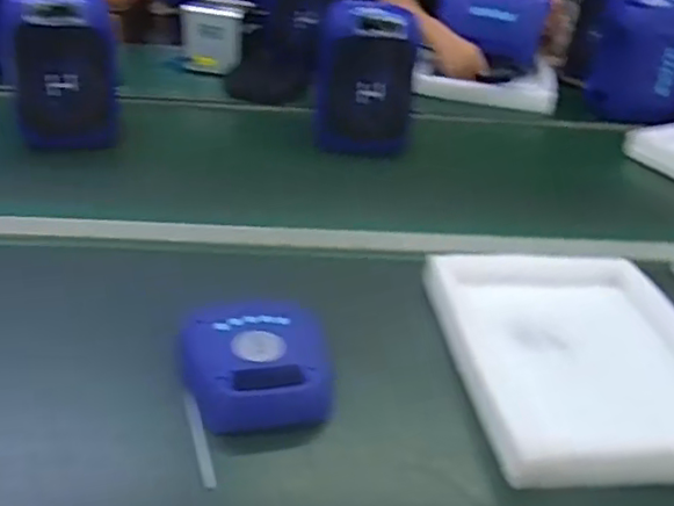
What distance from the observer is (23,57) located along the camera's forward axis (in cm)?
115.9

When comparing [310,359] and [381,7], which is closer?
[310,359]

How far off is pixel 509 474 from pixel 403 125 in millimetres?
767

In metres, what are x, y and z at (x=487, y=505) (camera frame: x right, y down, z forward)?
(0.143, 0.240, 0.697)

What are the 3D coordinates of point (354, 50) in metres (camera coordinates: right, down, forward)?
(0.029, -0.345, 1.237)

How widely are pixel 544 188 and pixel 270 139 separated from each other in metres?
0.593

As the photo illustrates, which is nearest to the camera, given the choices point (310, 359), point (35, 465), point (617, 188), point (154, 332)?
point (35, 465)

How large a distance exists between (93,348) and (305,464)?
0.309 metres

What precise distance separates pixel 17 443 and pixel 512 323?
54.1 centimetres

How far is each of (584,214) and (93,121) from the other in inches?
38.93

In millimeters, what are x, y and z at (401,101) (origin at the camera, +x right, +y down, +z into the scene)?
(115, -269, 1297)

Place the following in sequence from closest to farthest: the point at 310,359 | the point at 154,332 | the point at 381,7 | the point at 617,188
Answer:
the point at 310,359 < the point at 154,332 < the point at 381,7 < the point at 617,188

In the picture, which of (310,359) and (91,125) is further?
(91,125)

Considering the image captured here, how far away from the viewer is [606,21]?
149.5 cm

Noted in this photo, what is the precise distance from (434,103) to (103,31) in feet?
2.135

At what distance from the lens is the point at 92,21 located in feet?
3.898

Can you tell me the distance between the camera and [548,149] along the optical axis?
1.540m

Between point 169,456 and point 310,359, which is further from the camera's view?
point 310,359

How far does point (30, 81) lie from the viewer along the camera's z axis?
46.68 inches

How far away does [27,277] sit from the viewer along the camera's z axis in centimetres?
83.3

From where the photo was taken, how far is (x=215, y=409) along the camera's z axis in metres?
0.717

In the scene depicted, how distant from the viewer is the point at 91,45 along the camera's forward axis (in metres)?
1.205

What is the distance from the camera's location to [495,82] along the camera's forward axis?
61.70 inches
